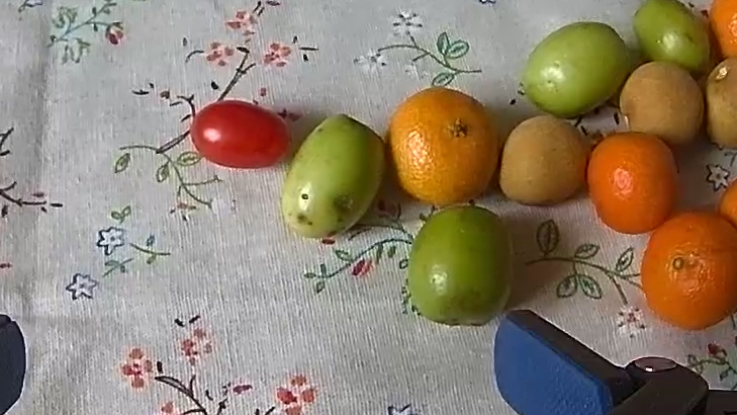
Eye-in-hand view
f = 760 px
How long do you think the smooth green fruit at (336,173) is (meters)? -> 0.036m.
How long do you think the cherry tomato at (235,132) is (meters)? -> 0.030m.
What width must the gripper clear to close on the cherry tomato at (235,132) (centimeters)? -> 2.0cm.
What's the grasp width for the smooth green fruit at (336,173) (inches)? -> 1.0in.
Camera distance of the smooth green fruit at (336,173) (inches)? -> 8.2in.
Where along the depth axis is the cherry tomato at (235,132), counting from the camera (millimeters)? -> 227mm.
